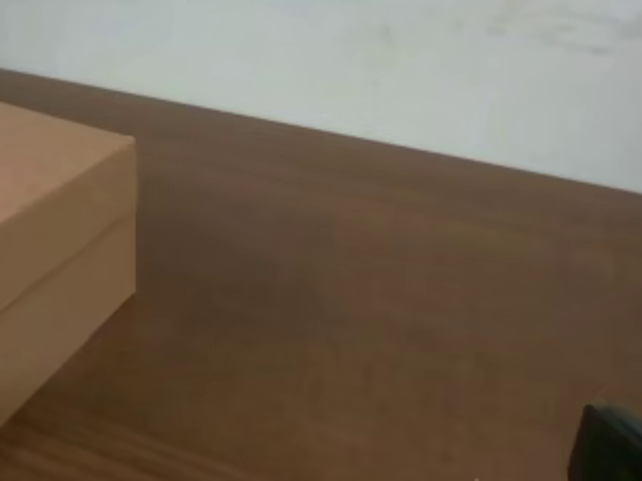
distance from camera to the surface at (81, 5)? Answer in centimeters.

It's about 62.7 centimeters away.

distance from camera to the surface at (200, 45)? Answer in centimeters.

It's about 62.6 centimeters away.

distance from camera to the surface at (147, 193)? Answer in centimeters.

It's about 50.3 centimeters away.

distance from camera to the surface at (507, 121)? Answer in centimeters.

It's about 61.1 centimeters away.

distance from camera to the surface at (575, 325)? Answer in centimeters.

It's about 44.0 centimeters away.

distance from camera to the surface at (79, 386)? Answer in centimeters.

It's about 33.5 centimeters away.

